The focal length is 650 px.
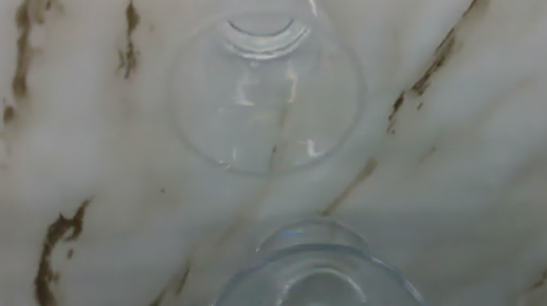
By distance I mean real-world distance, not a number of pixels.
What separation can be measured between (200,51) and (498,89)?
16.2cm

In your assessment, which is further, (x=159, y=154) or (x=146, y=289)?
(x=146, y=289)

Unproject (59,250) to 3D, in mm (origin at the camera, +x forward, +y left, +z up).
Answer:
(411, 130, -60)

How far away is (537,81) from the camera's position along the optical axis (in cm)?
34.6

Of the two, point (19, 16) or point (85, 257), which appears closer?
point (19, 16)

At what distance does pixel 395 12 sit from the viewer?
0.321m

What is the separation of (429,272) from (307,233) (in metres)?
0.095

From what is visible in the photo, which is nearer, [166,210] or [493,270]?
[166,210]

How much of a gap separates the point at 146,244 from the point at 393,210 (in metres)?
0.155

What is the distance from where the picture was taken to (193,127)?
1.176 ft

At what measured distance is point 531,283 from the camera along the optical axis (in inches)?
17.59

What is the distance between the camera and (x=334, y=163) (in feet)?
1.235

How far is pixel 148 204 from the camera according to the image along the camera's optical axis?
391 mm

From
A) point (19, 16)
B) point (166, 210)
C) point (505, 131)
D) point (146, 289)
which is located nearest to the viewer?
point (19, 16)

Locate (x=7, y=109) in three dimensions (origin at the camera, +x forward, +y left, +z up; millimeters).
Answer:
(350, 136, 22)

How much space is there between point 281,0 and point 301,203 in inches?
5.15

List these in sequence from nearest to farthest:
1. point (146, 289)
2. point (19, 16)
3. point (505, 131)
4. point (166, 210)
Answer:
point (19, 16), point (505, 131), point (166, 210), point (146, 289)

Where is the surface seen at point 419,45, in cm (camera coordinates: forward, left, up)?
(33.2, -7.5, 5.6)

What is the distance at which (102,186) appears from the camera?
1.251ft

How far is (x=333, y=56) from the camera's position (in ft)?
1.099

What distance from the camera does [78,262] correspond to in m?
0.418

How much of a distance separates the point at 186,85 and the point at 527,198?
0.221m
